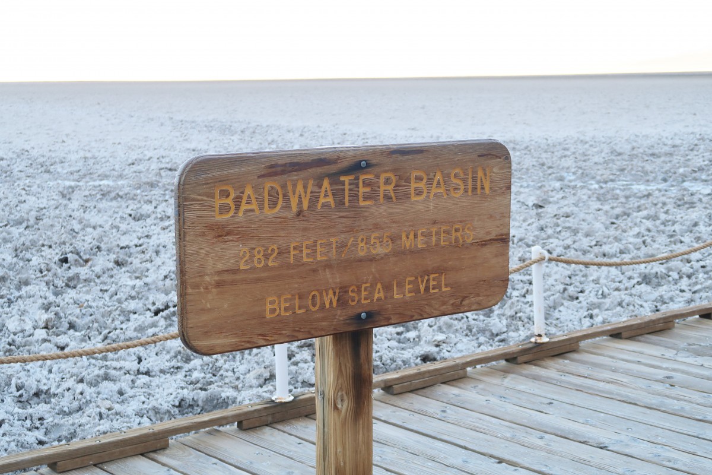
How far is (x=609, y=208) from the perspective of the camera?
478 inches

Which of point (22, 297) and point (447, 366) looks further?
point (22, 297)

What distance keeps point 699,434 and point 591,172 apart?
12108 millimetres

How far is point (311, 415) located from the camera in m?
4.39

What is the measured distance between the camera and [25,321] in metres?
7.01

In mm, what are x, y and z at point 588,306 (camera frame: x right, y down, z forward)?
(2290, 682, 7910)

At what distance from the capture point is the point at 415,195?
8.87 feet

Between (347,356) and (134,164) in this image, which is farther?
(134,164)

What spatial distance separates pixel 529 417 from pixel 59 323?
4.49m

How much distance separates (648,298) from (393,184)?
619 centimetres

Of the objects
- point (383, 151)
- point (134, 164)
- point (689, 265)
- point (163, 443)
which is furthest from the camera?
point (134, 164)

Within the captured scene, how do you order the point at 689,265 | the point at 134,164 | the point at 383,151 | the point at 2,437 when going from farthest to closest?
the point at 134,164 → the point at 689,265 → the point at 2,437 → the point at 383,151

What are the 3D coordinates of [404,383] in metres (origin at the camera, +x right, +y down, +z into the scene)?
(0.29, 0.86, 4.74)

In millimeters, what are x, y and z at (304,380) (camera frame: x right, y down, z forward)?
(-375, 1032, 5801)

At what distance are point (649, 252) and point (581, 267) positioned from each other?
1247mm

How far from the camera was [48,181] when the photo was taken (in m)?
13.7

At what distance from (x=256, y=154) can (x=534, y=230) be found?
885 cm

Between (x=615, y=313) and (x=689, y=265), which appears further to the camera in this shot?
(x=689, y=265)

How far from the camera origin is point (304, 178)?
96.8 inches

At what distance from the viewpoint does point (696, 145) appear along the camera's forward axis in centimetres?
1953

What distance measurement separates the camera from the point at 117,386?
5.66 m

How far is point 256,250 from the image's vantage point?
94.3 inches

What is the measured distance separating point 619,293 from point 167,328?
4501 millimetres
